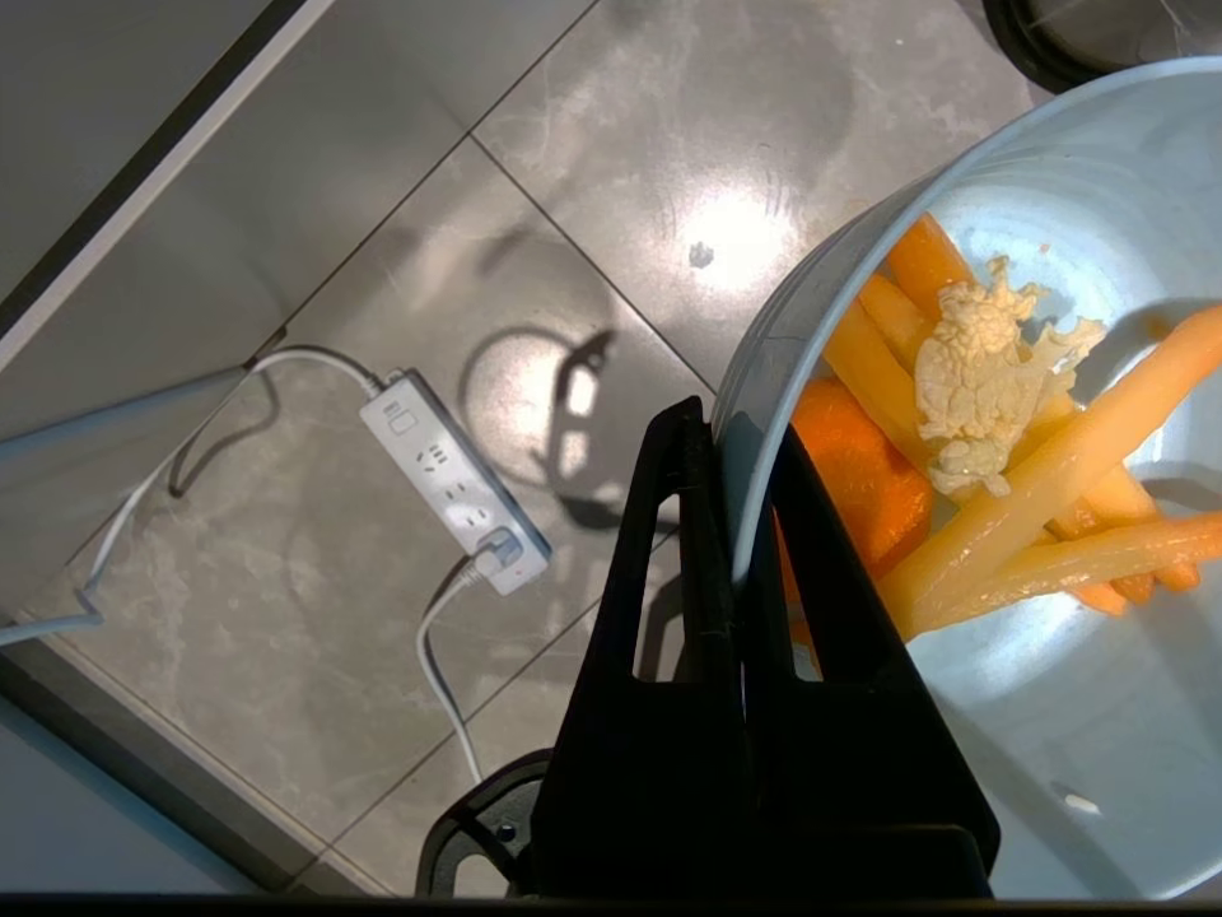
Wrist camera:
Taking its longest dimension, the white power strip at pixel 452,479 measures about 20.9 cm.
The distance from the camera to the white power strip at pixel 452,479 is 72.1 cm.
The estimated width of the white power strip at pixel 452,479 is 6.1 cm.
